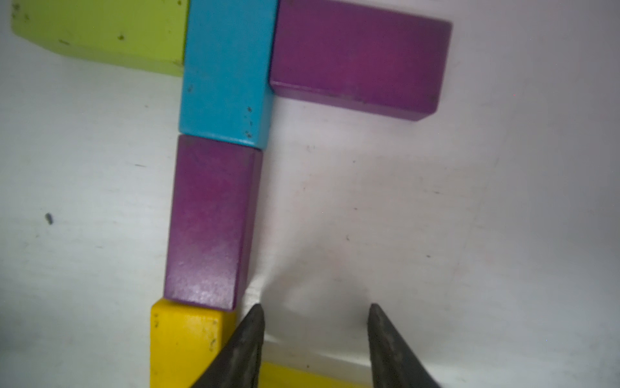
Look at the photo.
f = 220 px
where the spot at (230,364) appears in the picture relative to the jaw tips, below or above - Below.
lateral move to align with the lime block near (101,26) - Left 7 centimeters.
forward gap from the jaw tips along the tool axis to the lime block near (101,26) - 3 centimeters.
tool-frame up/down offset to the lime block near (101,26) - Up 10 centimeters.
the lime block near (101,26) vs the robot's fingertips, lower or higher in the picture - Higher.
